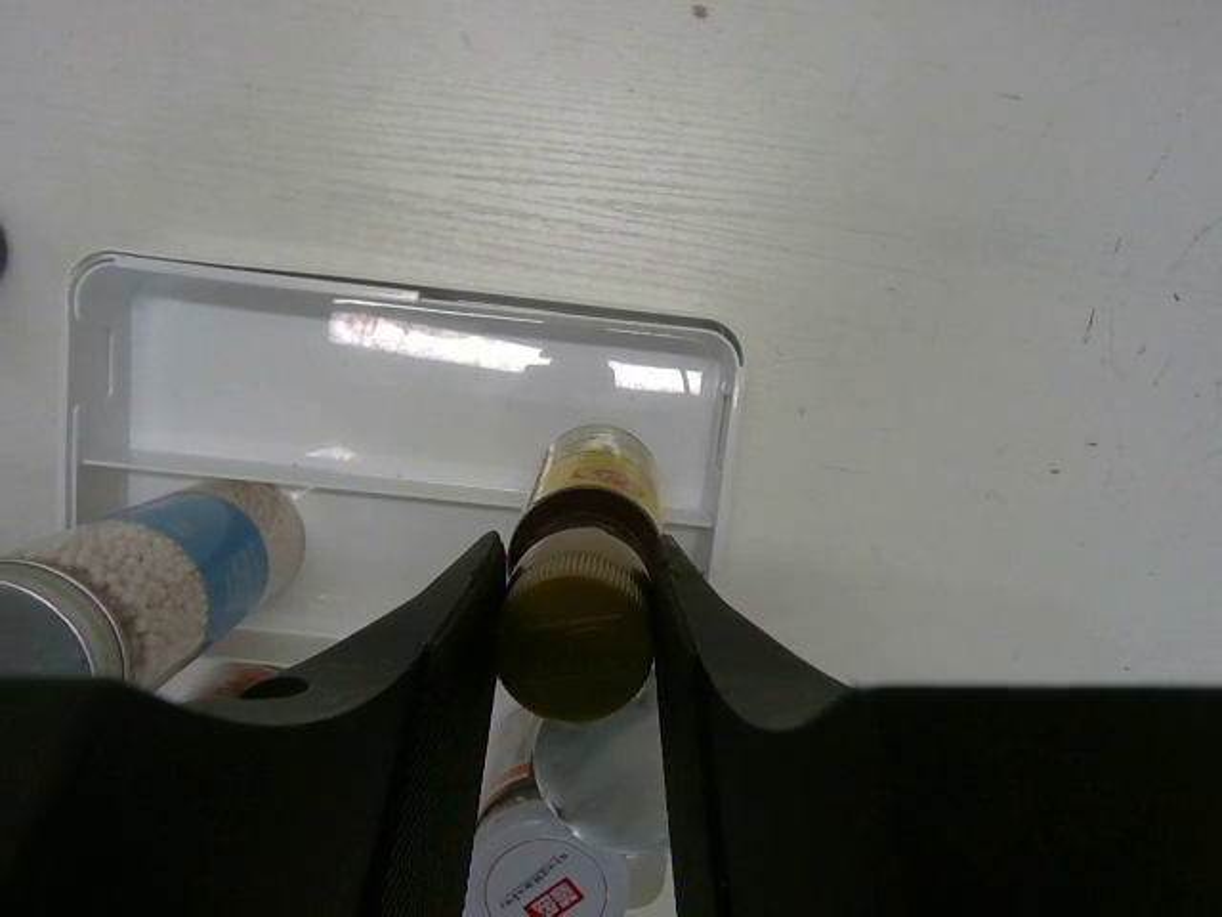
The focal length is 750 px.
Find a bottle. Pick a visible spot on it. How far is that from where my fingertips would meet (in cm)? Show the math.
Where the fingertips would meet: at (580, 553), depth ≈ 14.9 cm
Bottle: at (575, 639), depth ≈ 12.5 cm
Ahead = object depth − fingertip depth = 12.5 − 14.9 = -2.4 cm
Right of the fingertips ≈ 0.0 cm
Down from the fingertips ≈ 1.2 cm
Total distance = √(ahead² + right² + down²) = √((-2.4)² + 0.0² + 1.2²) = 2.7 cm
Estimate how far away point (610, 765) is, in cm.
20.3
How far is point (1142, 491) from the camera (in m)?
0.359
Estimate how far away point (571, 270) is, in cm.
33.7
